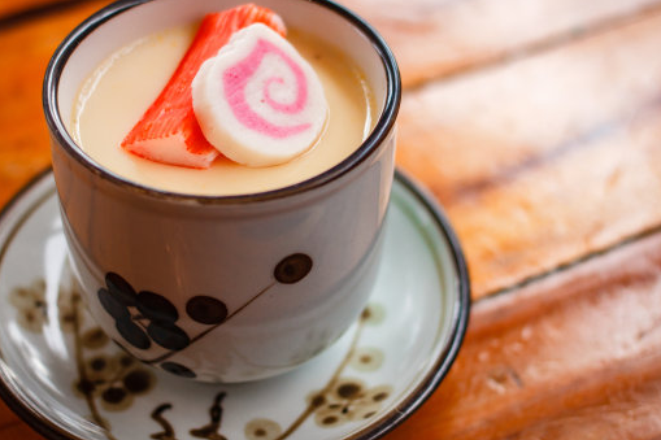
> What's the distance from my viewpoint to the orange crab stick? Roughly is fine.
12 inches
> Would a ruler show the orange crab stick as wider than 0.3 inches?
yes
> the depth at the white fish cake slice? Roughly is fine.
12 inches
